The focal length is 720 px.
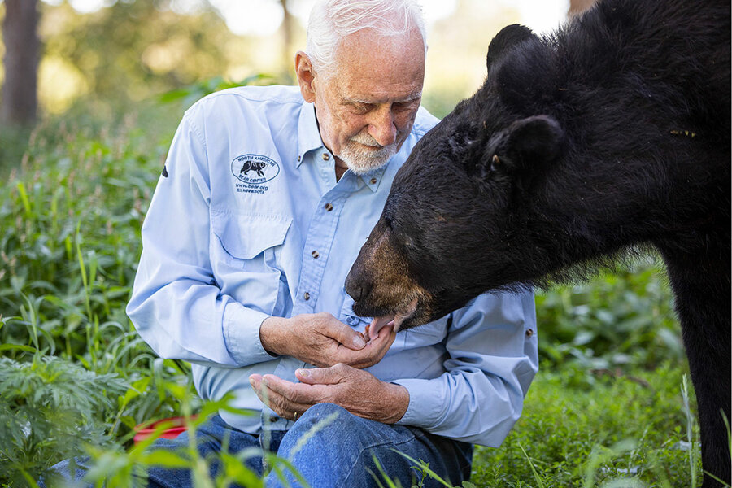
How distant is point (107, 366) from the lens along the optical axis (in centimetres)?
390

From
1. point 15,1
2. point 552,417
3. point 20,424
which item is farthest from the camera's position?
point 15,1

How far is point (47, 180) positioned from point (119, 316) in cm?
187

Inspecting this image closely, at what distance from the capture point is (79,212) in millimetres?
5164

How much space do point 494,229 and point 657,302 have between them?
377 cm

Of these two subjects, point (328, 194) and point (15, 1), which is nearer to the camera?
point (328, 194)

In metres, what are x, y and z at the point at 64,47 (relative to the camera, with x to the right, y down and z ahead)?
(-8.69, -5.66, 20.77)

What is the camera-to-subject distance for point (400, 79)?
2.88 m

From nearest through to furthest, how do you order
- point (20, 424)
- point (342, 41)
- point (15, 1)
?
point (20, 424)
point (342, 41)
point (15, 1)

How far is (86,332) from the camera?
14.4 feet

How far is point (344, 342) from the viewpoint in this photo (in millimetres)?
2748

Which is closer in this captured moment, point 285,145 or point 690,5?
point 690,5

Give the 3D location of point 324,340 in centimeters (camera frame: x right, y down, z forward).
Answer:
(-16, 36, 273)

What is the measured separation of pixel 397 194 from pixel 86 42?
20172 millimetres

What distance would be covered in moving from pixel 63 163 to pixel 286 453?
4805mm

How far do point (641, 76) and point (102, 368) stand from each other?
3.00m

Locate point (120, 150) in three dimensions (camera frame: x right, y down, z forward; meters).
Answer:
(-2.07, -0.79, 6.08)

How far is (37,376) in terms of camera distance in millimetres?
2590

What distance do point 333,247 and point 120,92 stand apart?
18763mm

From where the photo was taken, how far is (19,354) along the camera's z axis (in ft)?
14.1

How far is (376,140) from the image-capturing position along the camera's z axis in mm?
2994

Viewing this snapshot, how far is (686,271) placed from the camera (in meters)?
2.92

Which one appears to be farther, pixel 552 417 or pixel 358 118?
pixel 552 417
